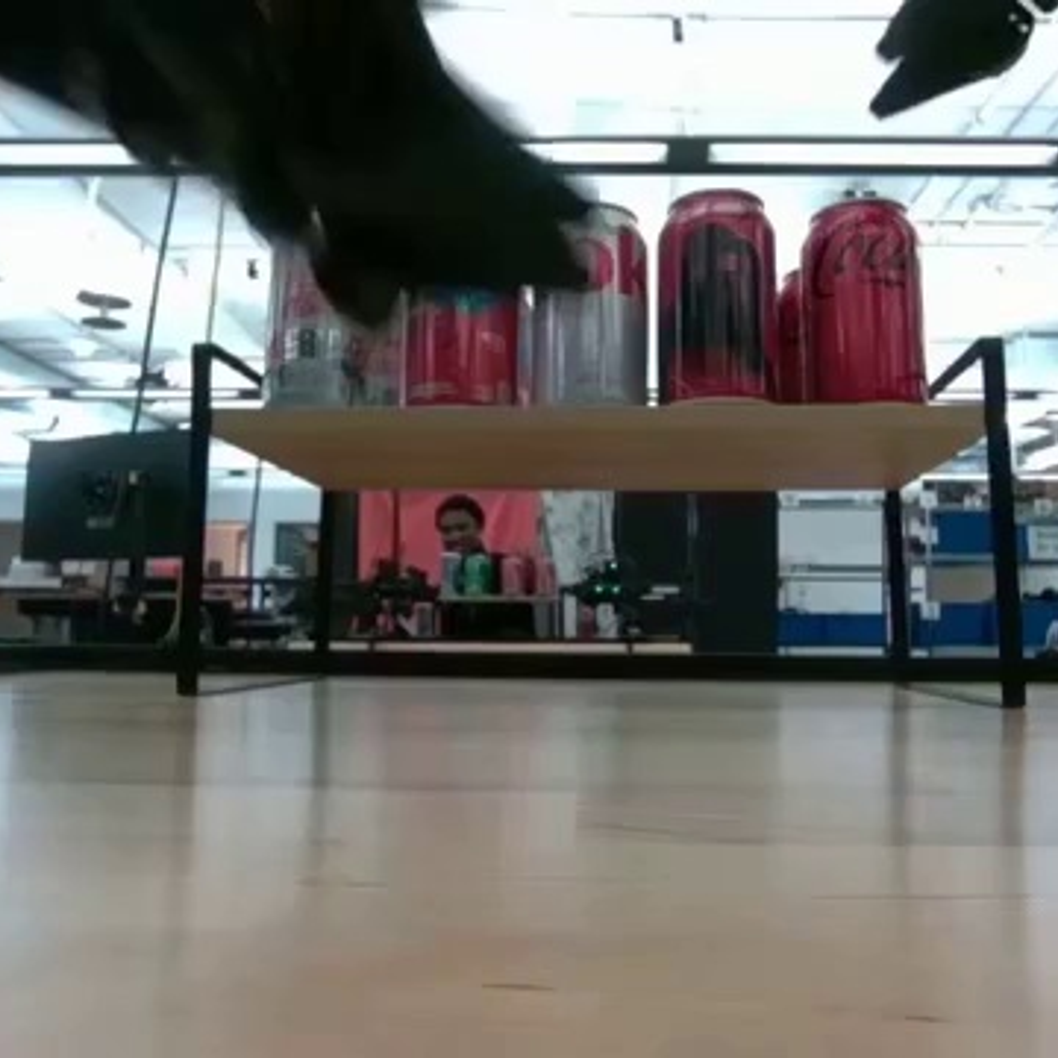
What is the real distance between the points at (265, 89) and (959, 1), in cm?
33.8
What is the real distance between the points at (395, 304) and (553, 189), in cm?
8.6
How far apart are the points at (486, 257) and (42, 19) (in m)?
0.134
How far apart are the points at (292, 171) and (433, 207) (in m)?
0.035
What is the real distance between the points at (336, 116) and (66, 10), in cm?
9.6
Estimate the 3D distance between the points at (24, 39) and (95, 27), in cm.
2.3
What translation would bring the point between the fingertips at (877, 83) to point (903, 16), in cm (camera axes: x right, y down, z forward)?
-0.3, -0.8, -5.0
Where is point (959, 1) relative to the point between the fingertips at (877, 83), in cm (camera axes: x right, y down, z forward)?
1.8, -0.9, -6.2
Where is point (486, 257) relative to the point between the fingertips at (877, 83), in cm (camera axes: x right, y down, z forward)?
-18.5, 14.5, -19.5
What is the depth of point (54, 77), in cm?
26.8
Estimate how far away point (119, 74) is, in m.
0.259
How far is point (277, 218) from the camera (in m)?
0.288
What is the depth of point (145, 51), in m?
0.191
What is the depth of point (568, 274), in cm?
29.9
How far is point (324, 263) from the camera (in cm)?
33.4
